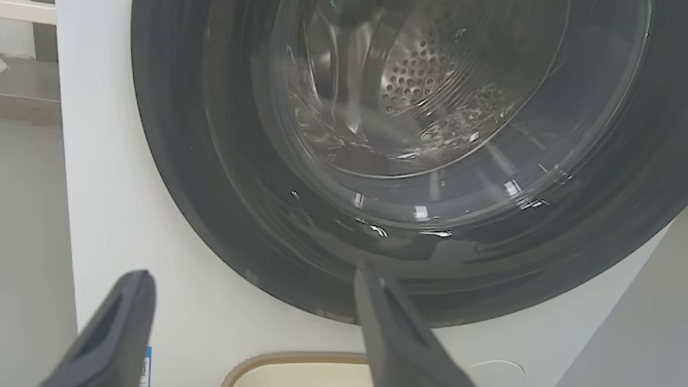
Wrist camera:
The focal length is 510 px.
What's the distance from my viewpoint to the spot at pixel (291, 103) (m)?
It's roughly 0.415 m from the lens.
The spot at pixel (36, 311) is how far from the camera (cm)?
I'd estimate 64.8 cm.
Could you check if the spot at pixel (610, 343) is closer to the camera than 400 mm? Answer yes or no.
no
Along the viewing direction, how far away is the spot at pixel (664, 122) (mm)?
I'd estimate 437 mm.
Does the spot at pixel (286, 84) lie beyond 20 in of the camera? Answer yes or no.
no
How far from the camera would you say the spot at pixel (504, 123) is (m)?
The camera is 0.485 m from the spot at pixel (504, 123).
